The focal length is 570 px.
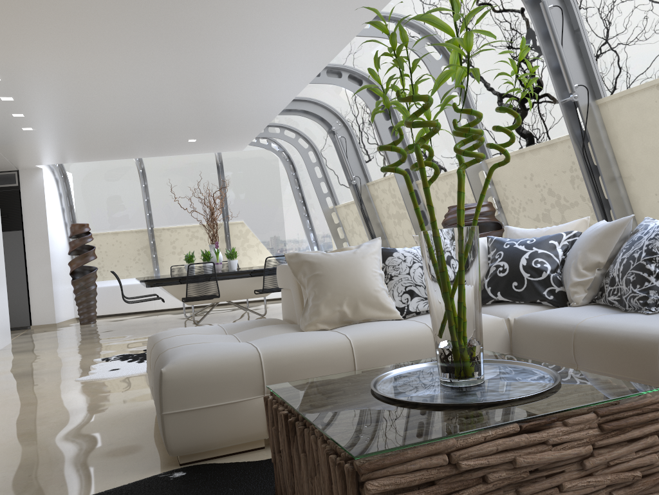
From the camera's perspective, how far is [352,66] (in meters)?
7.23

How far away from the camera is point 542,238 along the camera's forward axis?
3489 millimetres

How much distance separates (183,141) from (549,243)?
7096 millimetres

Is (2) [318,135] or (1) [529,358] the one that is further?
(2) [318,135]

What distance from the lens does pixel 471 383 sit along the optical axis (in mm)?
1857

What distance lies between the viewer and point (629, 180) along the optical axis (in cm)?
459

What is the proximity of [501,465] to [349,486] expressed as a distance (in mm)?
400

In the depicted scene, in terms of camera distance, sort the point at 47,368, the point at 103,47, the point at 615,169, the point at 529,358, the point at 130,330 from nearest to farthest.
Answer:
1. the point at 529,358
2. the point at 615,169
3. the point at 103,47
4. the point at 47,368
5. the point at 130,330

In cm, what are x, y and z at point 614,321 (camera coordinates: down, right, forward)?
(33, 127, 255)

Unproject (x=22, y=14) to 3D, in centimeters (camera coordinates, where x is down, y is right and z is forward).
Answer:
(-176, -233, 433)

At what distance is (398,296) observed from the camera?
11.0 feet

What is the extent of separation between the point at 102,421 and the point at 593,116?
14.0ft

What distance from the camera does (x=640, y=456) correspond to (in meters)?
1.59

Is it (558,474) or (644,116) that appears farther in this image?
(644,116)

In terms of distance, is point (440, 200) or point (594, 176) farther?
point (440, 200)

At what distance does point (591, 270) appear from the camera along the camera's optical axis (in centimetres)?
306

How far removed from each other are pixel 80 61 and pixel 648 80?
16.0ft

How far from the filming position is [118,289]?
1152cm

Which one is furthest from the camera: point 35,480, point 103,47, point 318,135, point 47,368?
point 318,135

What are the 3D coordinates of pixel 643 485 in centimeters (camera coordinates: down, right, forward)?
(66, 87, 159)

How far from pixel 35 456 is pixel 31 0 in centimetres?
316

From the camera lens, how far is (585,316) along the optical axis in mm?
2770

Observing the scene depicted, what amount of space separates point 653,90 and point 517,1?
147 centimetres
